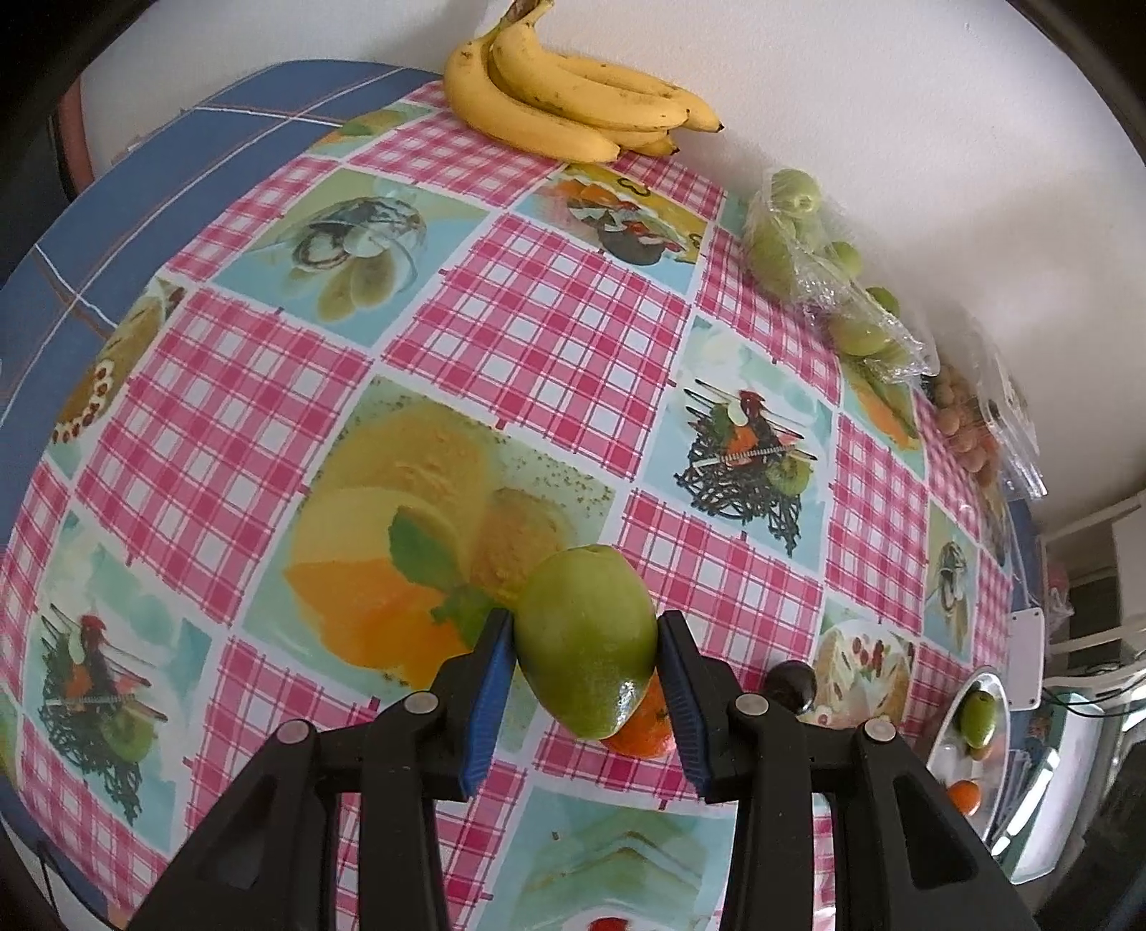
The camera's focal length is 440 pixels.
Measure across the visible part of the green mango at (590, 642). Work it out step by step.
Real size ≈ 3.6 cm
Endpoints: (518, 657), (656, 630)
Size in pixels = √((656 − 518)² + (657 − 630)²) = 141 px
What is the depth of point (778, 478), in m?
0.22
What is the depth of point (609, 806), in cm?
14.4
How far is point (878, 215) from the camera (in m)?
0.27
